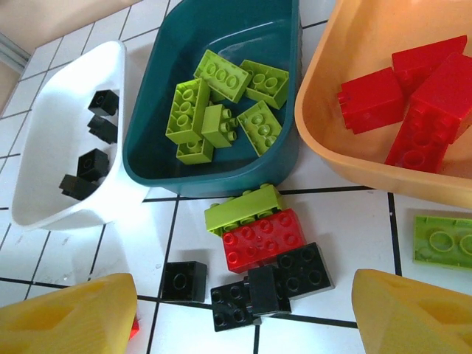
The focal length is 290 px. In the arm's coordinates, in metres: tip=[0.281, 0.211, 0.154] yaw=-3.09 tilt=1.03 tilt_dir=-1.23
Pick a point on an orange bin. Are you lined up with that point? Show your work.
Orange bin: at (366, 29)
Where the gripper would land if lowered vertically: (328, 315)
Gap right in the picture: about 0.079 m
Gap up in the picture: about 0.241 m
Picture right, in the arm's axes = (cos(yaw), sin(yaw)) = (cos(-3.09), sin(-3.09)) = (-0.999, -0.052)
Picture up, in the arm's axes = (-sin(yaw), cos(yaw)) = (0.052, -0.999)
Move = gap right * picture right + gap up * picture up = 0.079 * (-0.999, -0.052) + 0.241 * (0.052, -0.999) = (-0.066, -0.245) m
Goal = tip + move = (0.281, 0.211) + (-0.066, -0.245) = (0.215, -0.034) m
Distance to move = sqrt((-0.066)^2 + (-0.245)^2) = 0.254 m
Lined up (within 0.02 m)? 0.254 >= 0.02, so no
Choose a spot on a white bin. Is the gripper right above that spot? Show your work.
White bin: at (60, 136)
Where the gripper would land if lowered vertically: (328, 315)
Gap right in the picture: about -0.329 m
Gap up in the picture: about 0.241 m
Picture right, in the arm's axes = (cos(yaw), sin(yaw)) = (cos(-3.09), sin(-3.09)) = (-0.999, -0.052)
Picture up, in the arm's axes = (-sin(yaw), cos(yaw)) = (0.052, -0.999)
Move = gap right * picture right + gap up * picture up = -0.329 * (-0.999, -0.052) + 0.241 * (0.052, -0.999) = (0.341, -0.224) m
Goal = tip + move = (0.281, 0.211) + (0.341, -0.224) = (0.622, -0.013) m
Distance to move = sqrt(0.341^2 + (-0.224)^2) = 0.408 m
Lined up (within 0.02 m)? 0.408 >= 0.02, so no
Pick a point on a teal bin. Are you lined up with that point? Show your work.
Teal bin: at (259, 31)
Where the gripper would land if lowered vertically: (328, 315)
Gap right in the picture: about -0.028 m
Gap up in the picture: about 0.312 m
Picture right, in the arm's axes = (cos(yaw), sin(yaw)) = (cos(-3.09), sin(-3.09)) = (-0.999, -0.052)
Picture up, in the arm's axes = (-sin(yaw), cos(yaw)) = (0.052, -0.999)
Move = gap right * picture right + gap up * picture up = -0.028 * (-0.999, -0.052) + 0.312 * (0.052, -0.999) = (0.044, -0.310) m
Goal = tip + move = (0.281, 0.211) + (0.044, -0.310) = (0.325, -0.099) m
Distance to move = sqrt(0.044^2 + (-0.310)^2) = 0.313 m
Lined up (within 0.02 m)? 0.313 >= 0.02, so no
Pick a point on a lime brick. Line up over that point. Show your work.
Lime brick: at (268, 86)
Where the gripper would land if lowered vertically: (328, 315)
Gap right in the picture: about -0.020 m
Gap up in the picture: about 0.206 m
Picture right, in the arm's axes = (cos(yaw), sin(yaw)) = (cos(-3.09), sin(-3.09)) = (-0.999, -0.052)
Picture up, in the arm's axes = (-sin(yaw), cos(yaw)) = (0.052, -0.999)
Move = gap right * picture right + gap up * picture up = -0.020 * (-0.999, -0.052) + 0.206 * (0.052, -0.999) = (0.031, -0.205) m
Goal = tip + move = (0.281, 0.211) + (0.031, -0.205) = (0.312, 0.006) m
Distance to move = sqrt(0.031^2 + (-0.205)^2) = 0.207 m
Already lined up (within 0.02 m)? 0.207 >= 0.02, so no
